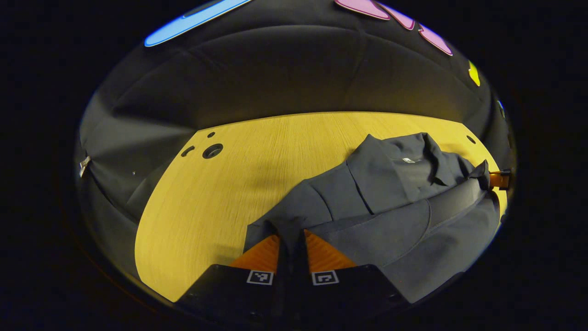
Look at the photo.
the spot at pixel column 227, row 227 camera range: 0.164m.
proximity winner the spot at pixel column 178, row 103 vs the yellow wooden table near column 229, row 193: The yellow wooden table near column 229, row 193.
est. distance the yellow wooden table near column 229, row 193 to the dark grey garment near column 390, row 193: 0.228m.
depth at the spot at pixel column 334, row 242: 0.126m.
